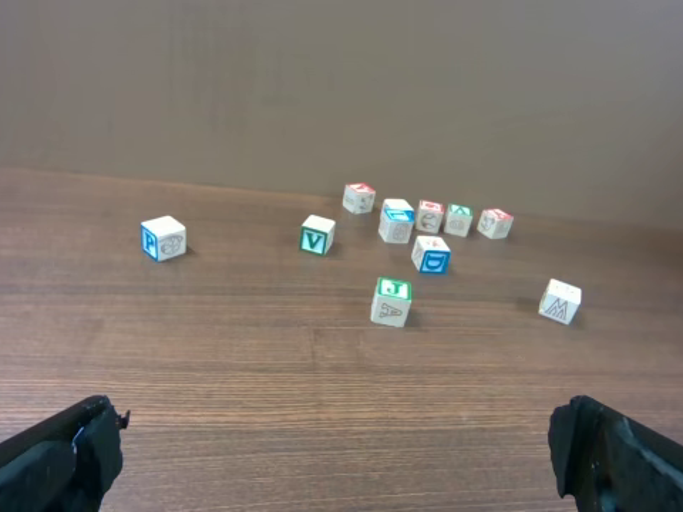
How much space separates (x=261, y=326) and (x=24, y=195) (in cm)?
32.0

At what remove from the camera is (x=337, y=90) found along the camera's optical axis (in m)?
0.560

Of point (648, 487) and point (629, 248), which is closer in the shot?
point (648, 487)

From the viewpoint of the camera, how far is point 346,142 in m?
0.596

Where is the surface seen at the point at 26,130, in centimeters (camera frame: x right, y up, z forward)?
(-36.4, 14.6, 53.1)

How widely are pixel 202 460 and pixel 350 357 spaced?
0.446ft

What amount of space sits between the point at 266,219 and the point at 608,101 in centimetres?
48.4

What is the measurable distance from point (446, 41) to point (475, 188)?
20.6 cm

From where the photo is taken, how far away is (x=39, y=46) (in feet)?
1.607

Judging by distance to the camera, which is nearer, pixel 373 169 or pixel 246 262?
pixel 246 262

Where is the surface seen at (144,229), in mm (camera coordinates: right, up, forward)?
(-182, 24, 427)

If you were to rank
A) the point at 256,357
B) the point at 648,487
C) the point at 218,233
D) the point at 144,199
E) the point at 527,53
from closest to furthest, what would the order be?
the point at 648,487 → the point at 256,357 → the point at 218,233 → the point at 144,199 → the point at 527,53

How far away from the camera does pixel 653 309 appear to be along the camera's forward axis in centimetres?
51.3

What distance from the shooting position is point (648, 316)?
49.5 centimetres

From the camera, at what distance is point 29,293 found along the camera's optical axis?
1.190ft

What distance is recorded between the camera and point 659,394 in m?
0.386

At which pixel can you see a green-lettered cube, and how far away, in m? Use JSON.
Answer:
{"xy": [316, 233], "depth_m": 0.481}

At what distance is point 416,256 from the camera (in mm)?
502
